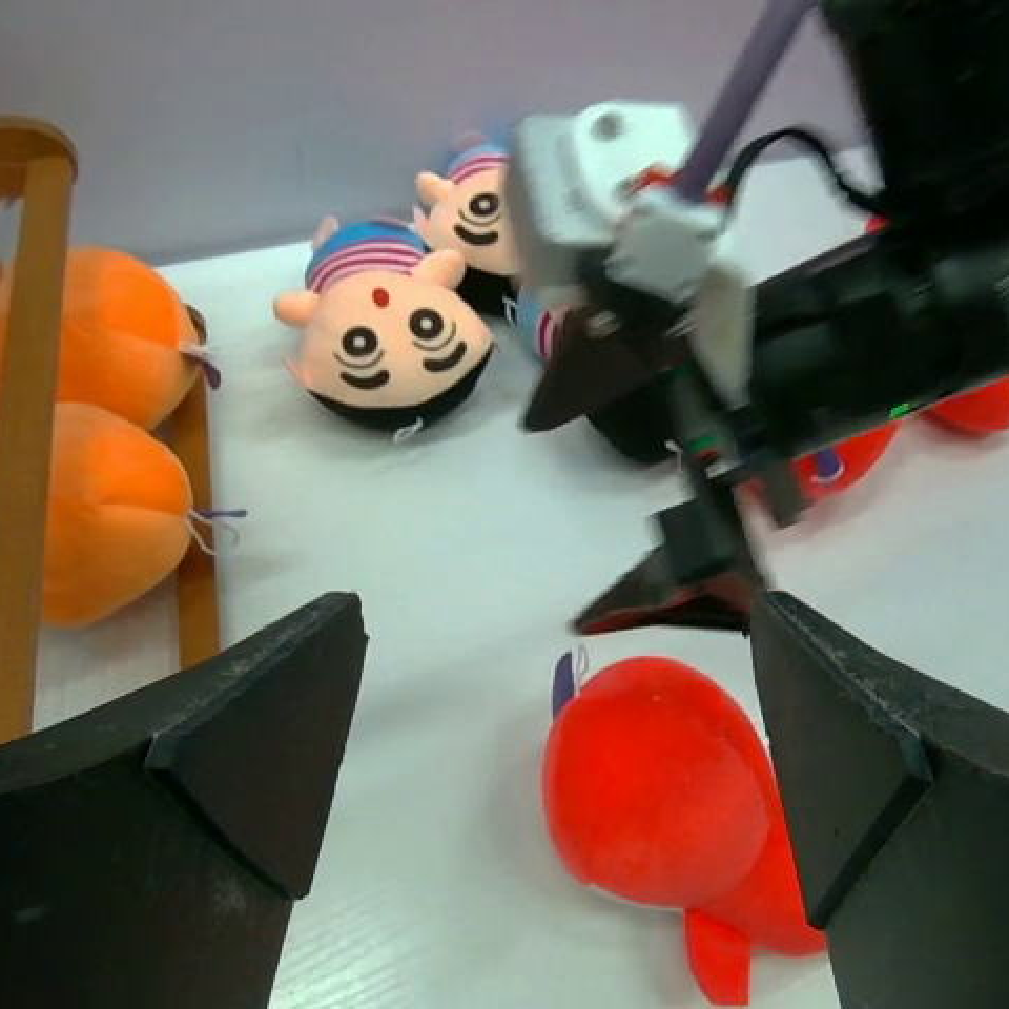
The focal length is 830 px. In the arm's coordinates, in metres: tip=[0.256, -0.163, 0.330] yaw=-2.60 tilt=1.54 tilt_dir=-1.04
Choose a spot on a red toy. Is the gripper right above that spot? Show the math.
Red toy: pixel (663, 810)
Spot straight below the gripper: (484, 938)
Gap right in the picture ≈ 0.073 m
Gap up in the picture ≈ 0.038 m
Picture right, in the arm's axes = (cos(yaw), sin(yaw)) = (cos(-2.60), sin(-2.60)) = (-0.857, -0.516)
Picture up, in the arm's axes = (-sin(yaw), cos(yaw)) = (0.516, -0.857)
Move = gap right × picture right + gap up × picture up = 0.073 × (-0.857, -0.516) + 0.038 × (0.516, -0.857) = (-0.043, -0.070) m
New position = tip + move = (0.256, -0.163) + (-0.043, -0.070) = (0.213, -0.233) m
Distance to move = √((-0.043)² + (-0.070)²) = 0.082 m
Lined up (within 0.02 m)? 0.082 ≥ 0.02, so no
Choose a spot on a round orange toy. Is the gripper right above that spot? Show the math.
Round orange toy: pixel (131, 347)
Spot straight below the gripper: (484, 938)
Gap right in the picture ≈ -0.219 m
Gap up in the picture ≈ 0.274 m
Picture right, in the arm's axes = (cos(yaw), sin(yaw)) = (cos(-2.60), sin(-2.60)) = (-0.857, -0.516)
Picture up, in the arm's axes = (-sin(yaw), cos(yaw)) = (0.516, -0.857)
Move = gap right × picture right + gap up × picture up = -0.219 × (-0.857, -0.516) + 0.274 × (0.516, -0.857) = (0.329, -0.122) m
New position = tip + move = (0.256, -0.163) + (0.329, -0.122) = (0.585, -0.285) m
Distance to move = √(0.329² + (-0.122)²) = 0.351 m
Lined up (within 0.02 m)? 0.351 ≥ 0.02, so no
